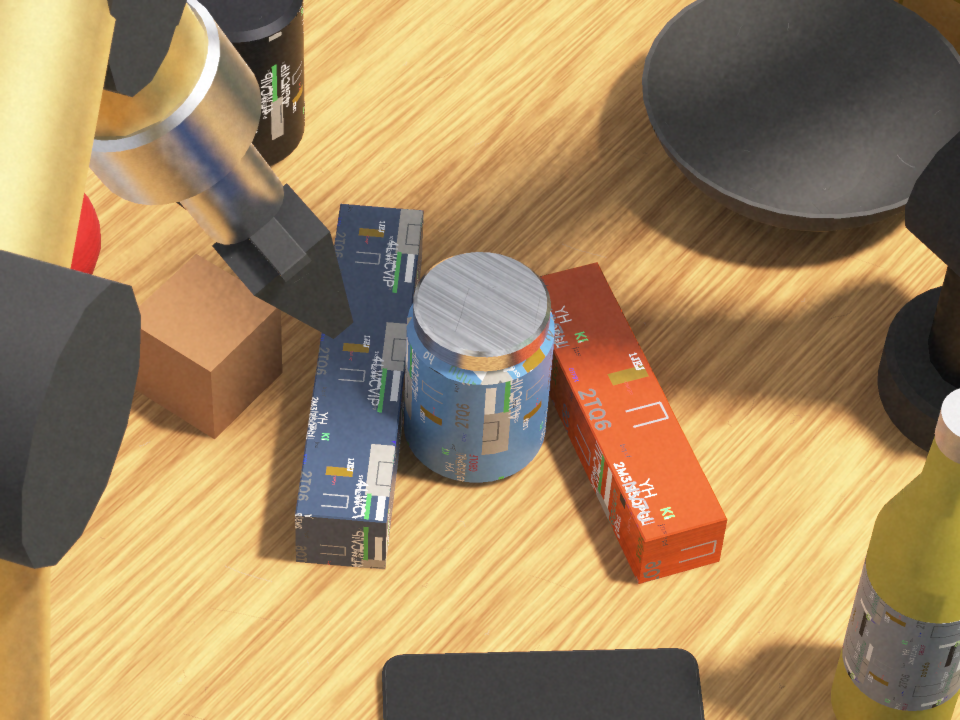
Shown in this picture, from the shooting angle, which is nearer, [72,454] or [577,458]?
[72,454]

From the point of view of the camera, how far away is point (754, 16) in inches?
62.80

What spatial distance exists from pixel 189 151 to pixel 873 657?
18.67 inches

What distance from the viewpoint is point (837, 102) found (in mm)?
1596

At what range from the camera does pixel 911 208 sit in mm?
1366

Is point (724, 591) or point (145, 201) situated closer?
point (145, 201)

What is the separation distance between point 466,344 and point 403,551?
4.78 inches

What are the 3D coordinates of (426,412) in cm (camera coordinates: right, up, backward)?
(-2.7, -2.7, -138.3)

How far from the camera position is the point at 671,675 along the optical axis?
134.0 centimetres

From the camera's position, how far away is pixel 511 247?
4.995 ft

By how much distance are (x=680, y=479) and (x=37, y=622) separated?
655 millimetres

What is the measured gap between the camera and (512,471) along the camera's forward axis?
55.66 inches

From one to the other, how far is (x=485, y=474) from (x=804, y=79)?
0.351m

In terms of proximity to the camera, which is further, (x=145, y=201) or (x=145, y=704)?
(x=145, y=704)

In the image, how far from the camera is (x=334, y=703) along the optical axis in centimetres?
133.2

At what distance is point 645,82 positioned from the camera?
5.026ft

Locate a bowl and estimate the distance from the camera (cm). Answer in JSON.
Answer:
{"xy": [803, 106], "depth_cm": 159.5}

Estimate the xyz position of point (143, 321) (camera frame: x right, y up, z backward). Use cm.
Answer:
(-17.3, 2.0, -140.5)
